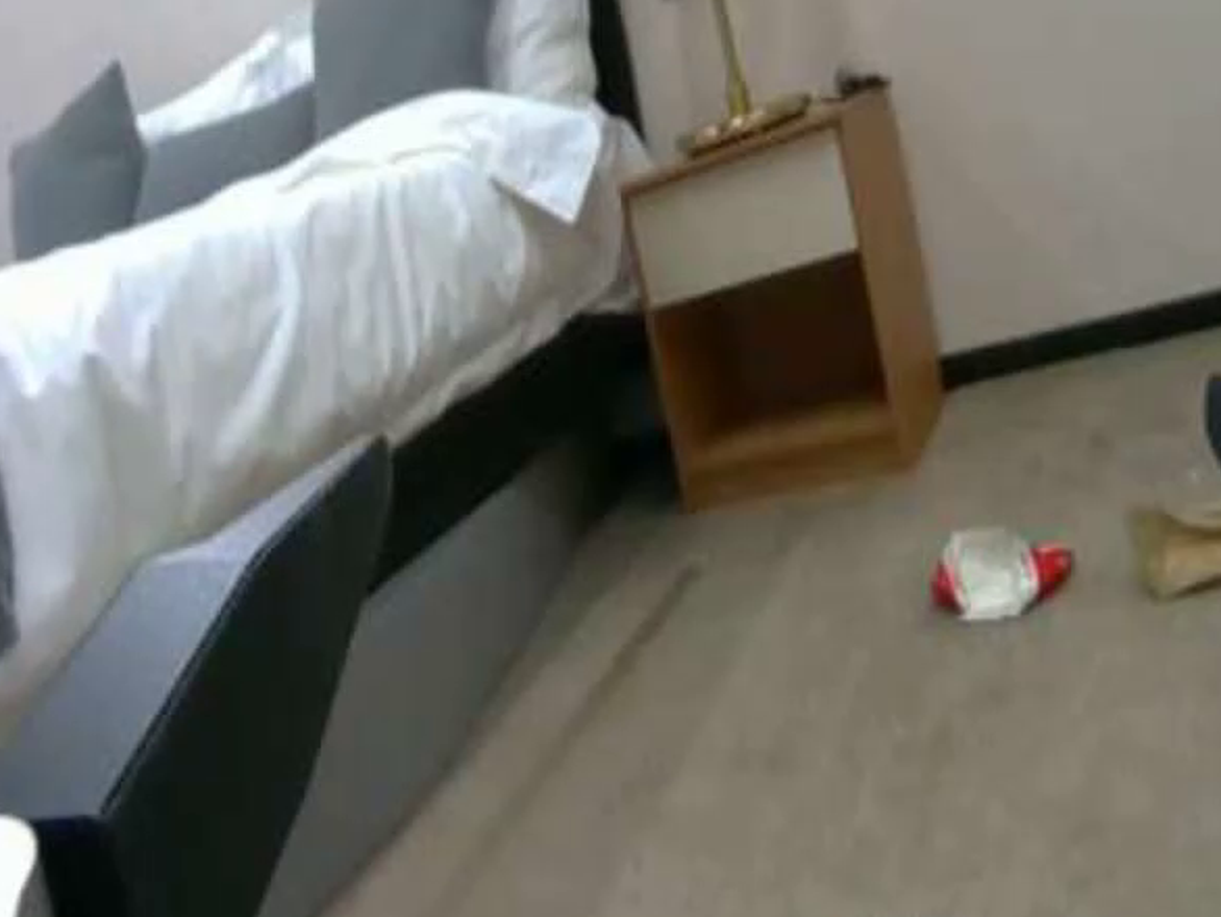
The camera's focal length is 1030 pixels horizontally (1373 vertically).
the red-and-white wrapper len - 12.0 centimetres.
